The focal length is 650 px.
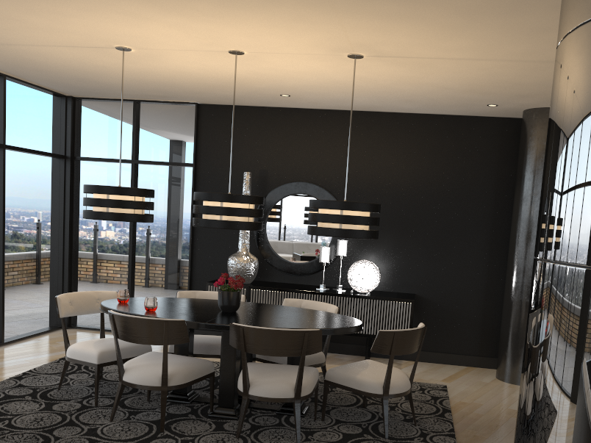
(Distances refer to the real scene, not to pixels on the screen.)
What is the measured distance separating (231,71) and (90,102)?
9.17ft

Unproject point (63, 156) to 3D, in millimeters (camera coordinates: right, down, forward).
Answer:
(-2685, -734, 7783)

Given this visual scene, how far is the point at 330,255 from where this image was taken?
7331mm

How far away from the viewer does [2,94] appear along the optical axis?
6.72 metres

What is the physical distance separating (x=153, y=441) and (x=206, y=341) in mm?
1378

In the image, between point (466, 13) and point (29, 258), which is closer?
point (466, 13)

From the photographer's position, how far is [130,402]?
197 inches

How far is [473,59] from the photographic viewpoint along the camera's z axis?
4736 millimetres

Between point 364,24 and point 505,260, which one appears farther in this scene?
point 505,260

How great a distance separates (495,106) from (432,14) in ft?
9.57

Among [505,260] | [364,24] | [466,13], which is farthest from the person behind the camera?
[505,260]

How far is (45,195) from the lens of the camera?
7.53 m

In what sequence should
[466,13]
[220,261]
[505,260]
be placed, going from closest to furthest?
[466,13]
[505,260]
[220,261]

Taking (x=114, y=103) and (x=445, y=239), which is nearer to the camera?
(x=445, y=239)

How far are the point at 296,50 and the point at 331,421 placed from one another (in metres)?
2.75

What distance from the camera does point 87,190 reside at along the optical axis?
5.07 meters

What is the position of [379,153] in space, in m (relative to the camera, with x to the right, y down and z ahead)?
(0.93, -0.75, 7.25)

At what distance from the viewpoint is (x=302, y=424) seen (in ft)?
15.4

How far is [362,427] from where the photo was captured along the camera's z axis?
4672 millimetres

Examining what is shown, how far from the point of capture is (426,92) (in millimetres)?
6011

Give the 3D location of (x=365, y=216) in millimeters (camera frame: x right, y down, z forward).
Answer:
(516, -36, 4777)

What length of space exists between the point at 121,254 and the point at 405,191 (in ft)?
11.2

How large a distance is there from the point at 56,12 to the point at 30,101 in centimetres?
313
